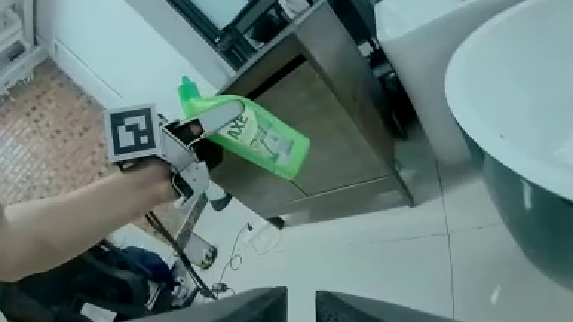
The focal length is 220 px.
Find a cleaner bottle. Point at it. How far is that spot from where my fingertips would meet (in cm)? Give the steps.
Where the fingertips would meet: at (292, 286), depth ~ 10.7 cm
Cleaner bottle: at (256, 135), depth ~ 33.3 cm
Forward = object depth - fingertip depth = 33.3 - 10.7 = 22.6 cm
Right of the fingertips ~ -6.9 cm
Down from the fingertips ~ -12.2 cm
Distance = sqrt(forward**2 + right**2 + down**2) = sqrt(22.6**2 + (-6.9)**2 + (-12.2)**2) = 26.6 cm
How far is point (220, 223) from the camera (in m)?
1.894
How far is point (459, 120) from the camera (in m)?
0.295
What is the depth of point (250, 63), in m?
0.521
